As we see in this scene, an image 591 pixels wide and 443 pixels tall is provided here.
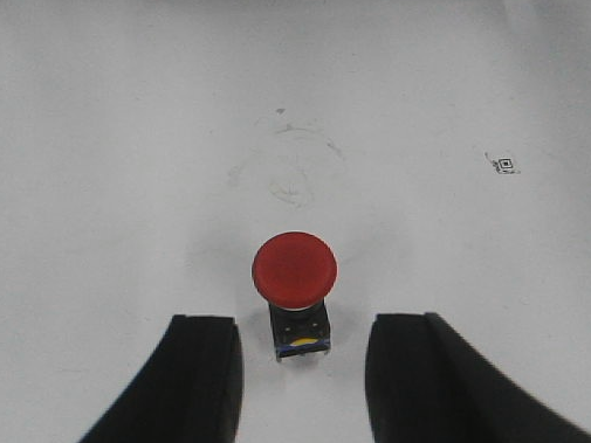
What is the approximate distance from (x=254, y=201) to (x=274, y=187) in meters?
0.02

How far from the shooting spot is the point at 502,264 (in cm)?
35.2

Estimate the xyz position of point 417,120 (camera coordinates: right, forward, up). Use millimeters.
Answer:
(87, 411, 72)

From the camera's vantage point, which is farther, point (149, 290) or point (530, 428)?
point (149, 290)

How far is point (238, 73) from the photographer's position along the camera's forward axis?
1.438ft

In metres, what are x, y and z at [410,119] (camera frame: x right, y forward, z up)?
(0.082, 0.412, 0.073)

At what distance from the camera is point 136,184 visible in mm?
385

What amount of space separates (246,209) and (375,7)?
0.739 feet

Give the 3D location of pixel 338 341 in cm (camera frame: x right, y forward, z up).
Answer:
(2.4, 32.7, -6.8)

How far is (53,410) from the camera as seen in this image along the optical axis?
12.17 inches

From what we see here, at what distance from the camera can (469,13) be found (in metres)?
0.47

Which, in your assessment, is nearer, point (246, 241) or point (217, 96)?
point (246, 241)

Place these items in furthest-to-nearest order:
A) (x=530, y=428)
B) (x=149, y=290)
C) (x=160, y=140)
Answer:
(x=160, y=140) → (x=149, y=290) → (x=530, y=428)

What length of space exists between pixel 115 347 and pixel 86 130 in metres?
0.17

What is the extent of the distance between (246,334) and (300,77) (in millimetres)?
205

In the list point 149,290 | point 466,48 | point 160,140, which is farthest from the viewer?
point 466,48

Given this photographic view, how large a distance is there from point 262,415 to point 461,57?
0.30 meters

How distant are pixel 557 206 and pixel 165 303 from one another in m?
0.25

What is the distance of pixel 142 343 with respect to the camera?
327 millimetres

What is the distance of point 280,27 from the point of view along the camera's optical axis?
468mm

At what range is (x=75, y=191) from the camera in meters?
0.38

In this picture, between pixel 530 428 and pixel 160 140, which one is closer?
pixel 530 428

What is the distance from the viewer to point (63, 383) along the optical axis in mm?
316
